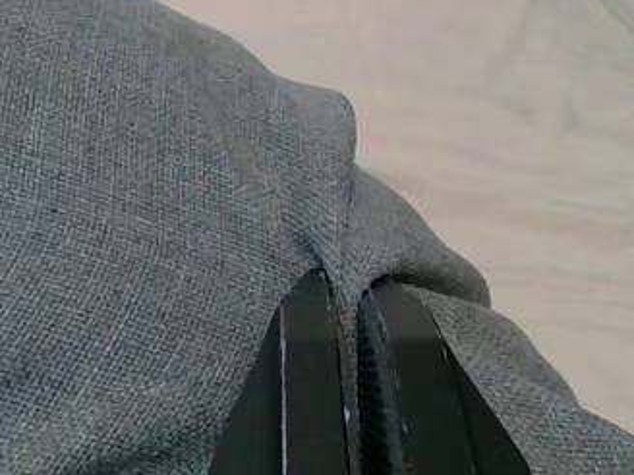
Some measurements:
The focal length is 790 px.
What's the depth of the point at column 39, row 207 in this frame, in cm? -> around 10.5 centimeters
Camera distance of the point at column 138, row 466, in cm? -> around 9.5 centimeters
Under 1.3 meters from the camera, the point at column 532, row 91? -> yep
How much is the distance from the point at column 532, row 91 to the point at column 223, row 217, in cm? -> around 54.0 centimeters
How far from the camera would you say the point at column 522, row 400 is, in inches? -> around 4.5 inches
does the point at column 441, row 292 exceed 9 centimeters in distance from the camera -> yep
